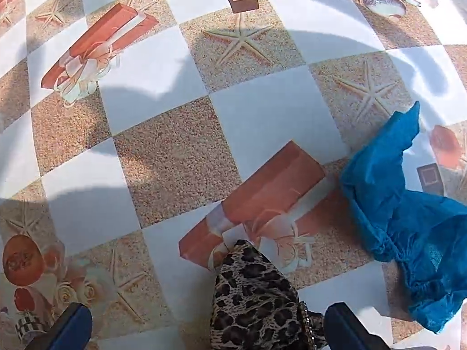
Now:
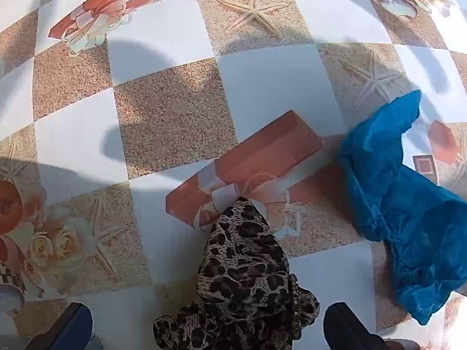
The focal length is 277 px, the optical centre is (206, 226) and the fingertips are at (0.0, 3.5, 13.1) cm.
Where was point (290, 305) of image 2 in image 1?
[303, 333]
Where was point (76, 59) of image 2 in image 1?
[72, 110]
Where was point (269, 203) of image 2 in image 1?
[279, 238]
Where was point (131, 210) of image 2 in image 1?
[148, 257]
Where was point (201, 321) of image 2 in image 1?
out of view
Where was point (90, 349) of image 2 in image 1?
out of view
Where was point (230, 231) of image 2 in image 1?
[234, 276]
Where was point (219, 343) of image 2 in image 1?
out of view
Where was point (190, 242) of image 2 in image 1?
[207, 283]
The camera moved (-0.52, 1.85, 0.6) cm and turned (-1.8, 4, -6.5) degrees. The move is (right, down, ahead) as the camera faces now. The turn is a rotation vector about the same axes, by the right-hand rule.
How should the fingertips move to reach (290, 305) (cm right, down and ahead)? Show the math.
Same point in image 1: (303, 333)
Lens distortion: too large to triangulate
Depth by eye ≈ 12.9 cm
Right of the camera ≈ 4.2 cm
Down from the camera ≈ 3.9 cm
From the fingertips = (right, down, depth) − fingertips = (4.2, 3.9, 12.9) − (0.0, 3.5, 13.1) = (4.2, 0.4, -0.2) cm
Between the fingers? maybe
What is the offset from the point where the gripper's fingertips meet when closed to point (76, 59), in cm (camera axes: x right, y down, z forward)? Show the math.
Same point in image 1: (72, 110)
Lens distortion: too large to triangulate
Depth by eye ≈ 15.4 cm
Right of the camera ≈ -9.2 cm
Down from the camera ≈ -11.9 cm
From the fingertips = (right, down, depth) − fingertips = (-9.2, -11.9, 15.4) − (0.0, 3.5, 13.1) = (-9.2, -15.4, 2.3) cm
Between the fingers? no
